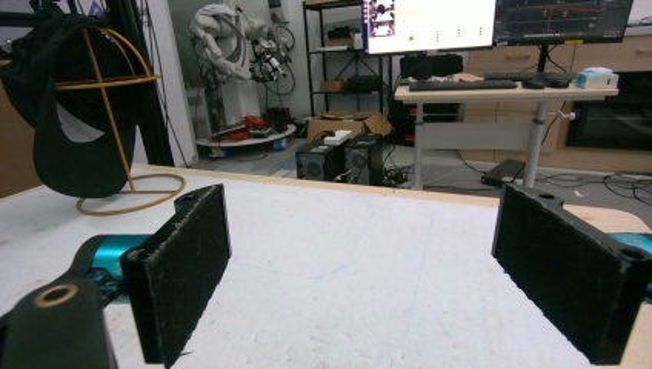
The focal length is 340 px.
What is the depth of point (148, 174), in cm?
62.0
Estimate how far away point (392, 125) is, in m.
2.949
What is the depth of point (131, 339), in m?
0.255
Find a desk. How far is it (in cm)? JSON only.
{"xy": [498, 96], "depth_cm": 130.5}
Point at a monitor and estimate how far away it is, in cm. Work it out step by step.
Location: (431, 23)
Opposite edges: (365, 26), (492, 26)
Span in pixels = 492 - 365 = 127 px
Actual span: about 59.3 cm
Depth = focal length * actual span / span in pixels = 340 * 59.3 / 127 = 158.8 cm
